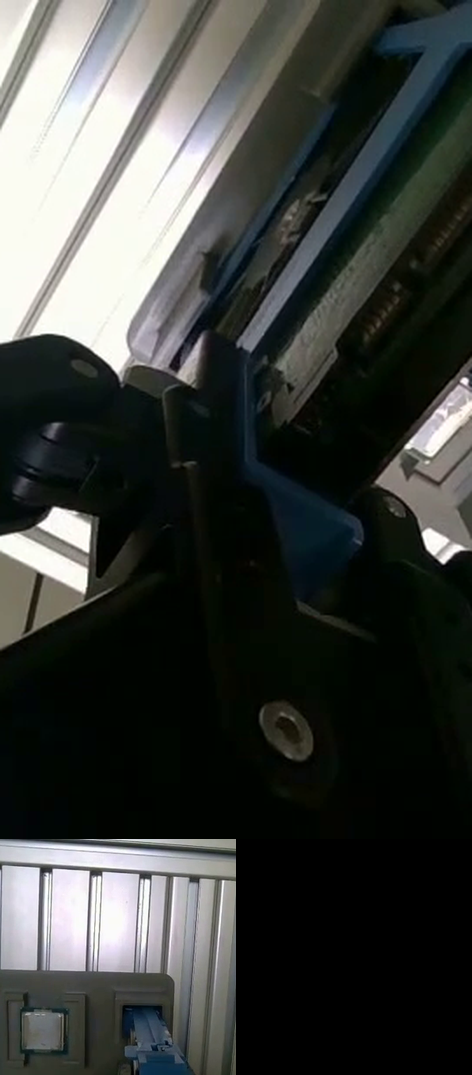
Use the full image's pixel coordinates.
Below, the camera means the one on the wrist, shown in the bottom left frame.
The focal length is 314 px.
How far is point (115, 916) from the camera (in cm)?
24.9
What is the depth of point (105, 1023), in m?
0.248
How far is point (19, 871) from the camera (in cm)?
24.2
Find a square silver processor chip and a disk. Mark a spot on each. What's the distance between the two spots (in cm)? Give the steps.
Square silver processor chip: at (44, 1030), depth ≈ 23.8 cm
Disk: at (153, 1061), depth ≈ 14.4 cm
Offset in the image plane ≈ 7.7 cm
Depth offset = 23.8 - 14.4 = 9.4 cm
Total distance = √(offset in the image plane² + depth offset²) = √(7.7² + 9.4²) = 12.2 cm
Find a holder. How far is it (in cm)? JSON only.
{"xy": [91, 989], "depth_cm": 24.6}
